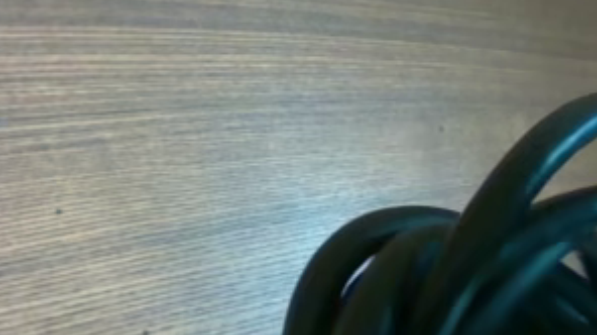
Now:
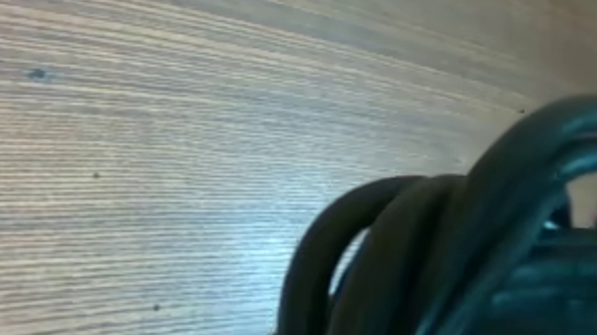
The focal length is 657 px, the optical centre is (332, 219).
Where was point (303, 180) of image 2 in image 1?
[280, 179]
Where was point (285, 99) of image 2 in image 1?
[246, 100]
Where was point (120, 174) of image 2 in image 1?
[83, 206]
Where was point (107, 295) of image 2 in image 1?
[91, 330]
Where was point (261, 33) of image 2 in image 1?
[208, 37]
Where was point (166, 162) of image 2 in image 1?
[130, 185]
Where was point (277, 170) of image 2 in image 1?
[250, 173]
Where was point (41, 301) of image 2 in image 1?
out of view
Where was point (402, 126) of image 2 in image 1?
[378, 105]
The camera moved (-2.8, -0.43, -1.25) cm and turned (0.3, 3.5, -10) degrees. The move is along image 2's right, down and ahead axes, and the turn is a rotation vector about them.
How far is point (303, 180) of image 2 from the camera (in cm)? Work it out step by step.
Same point in image 1: (280, 179)
Lens distortion: small
Without the rotation = (280, 179) rotated by (-0.3, -3.5, 10) degrees = (247, 170)
Shift in x = 247 - 303 = -56 px
Pixels from centre = 247 - 332 = -85 px
Depth = (focal length * move right - pixels from centre * move ahead) / shift = (657 * (-2.8) - (-85) * (-1.25)) / (-56) = (-1839.6 - 106.25) / (-56) = -1945.85 / (-56) = 34.7 cm
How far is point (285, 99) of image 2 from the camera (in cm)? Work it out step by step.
Same point in image 1: (246, 100)
Lens distortion: small
Without the rotation = (246, 100) rotated by (-0.3, -3.5, 10) degrees = (227, 86)
Shift in x = 227 - 285 = -58 px
Pixels from centre = 227 - 332 = -105 px
Depth = (focal length * move right - pixels from centre * move ahead) / shift = (657 * (-2.8) - (-105) * (-1.25)) / (-58) = (-1839.6 - 131.25) / (-58) = -1970.85 / (-58) = 34.0 cm
